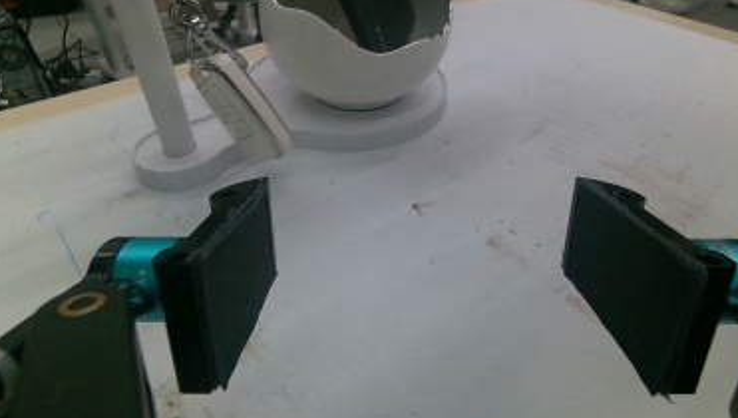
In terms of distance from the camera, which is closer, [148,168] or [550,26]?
[148,168]

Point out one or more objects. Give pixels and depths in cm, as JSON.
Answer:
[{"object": "keys", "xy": [239, 102], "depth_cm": 24.3}]

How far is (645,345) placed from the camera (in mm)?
79

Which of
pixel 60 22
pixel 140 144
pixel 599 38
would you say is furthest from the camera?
pixel 60 22

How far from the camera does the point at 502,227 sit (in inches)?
9.96

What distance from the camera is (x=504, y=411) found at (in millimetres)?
176

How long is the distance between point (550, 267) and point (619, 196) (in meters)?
0.150

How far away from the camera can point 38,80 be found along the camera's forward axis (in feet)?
4.396

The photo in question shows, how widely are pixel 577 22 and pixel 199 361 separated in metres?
0.584

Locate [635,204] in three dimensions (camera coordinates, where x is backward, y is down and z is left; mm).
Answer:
(-88, -1, -56)

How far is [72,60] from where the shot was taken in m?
1.746

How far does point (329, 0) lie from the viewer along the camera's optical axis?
297mm

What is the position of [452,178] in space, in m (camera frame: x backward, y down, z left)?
(-0.287, -0.021, -0.056)

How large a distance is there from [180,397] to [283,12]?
8.53 inches

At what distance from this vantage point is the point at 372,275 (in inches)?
8.88

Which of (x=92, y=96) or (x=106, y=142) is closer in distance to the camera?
(x=106, y=142)

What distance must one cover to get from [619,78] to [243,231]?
0.434m

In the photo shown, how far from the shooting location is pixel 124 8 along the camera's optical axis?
0.718 ft
